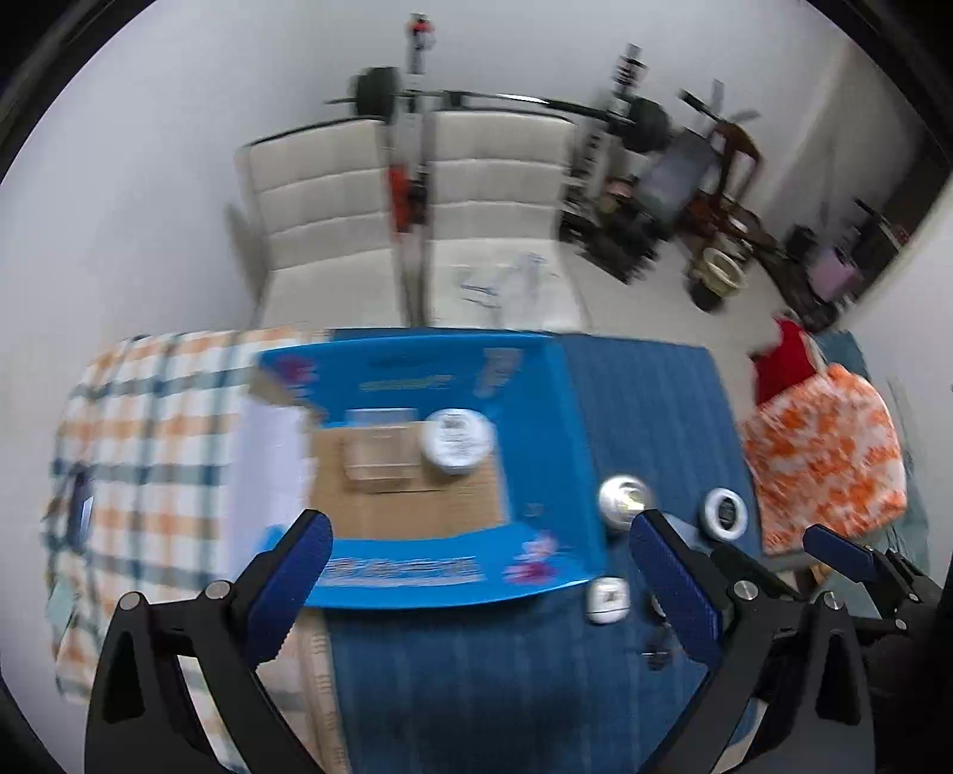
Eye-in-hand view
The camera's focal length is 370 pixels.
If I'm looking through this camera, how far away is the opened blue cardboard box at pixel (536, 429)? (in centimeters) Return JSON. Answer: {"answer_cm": 38.0}
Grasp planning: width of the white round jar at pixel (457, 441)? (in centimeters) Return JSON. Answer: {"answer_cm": 8.1}
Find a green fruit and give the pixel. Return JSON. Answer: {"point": null}
